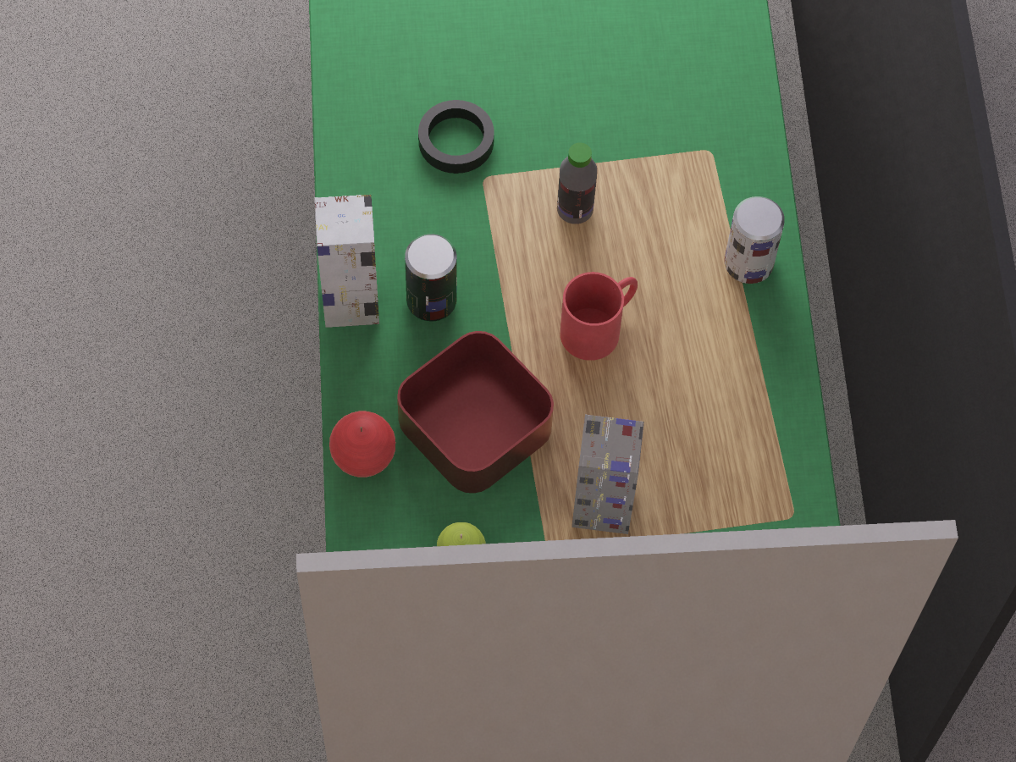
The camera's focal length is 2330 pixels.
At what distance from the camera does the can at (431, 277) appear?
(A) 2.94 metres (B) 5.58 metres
(A)
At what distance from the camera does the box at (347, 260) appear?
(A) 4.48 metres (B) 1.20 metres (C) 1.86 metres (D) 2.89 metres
(D)
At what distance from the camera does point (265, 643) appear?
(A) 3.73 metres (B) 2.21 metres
(A)
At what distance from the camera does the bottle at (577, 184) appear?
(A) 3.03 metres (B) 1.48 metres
(A)
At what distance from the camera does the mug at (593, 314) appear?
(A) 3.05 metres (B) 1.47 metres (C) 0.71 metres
(A)
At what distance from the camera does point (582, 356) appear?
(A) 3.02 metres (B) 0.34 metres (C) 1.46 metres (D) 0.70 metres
(A)
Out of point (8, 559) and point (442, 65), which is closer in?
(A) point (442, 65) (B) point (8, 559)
(A)
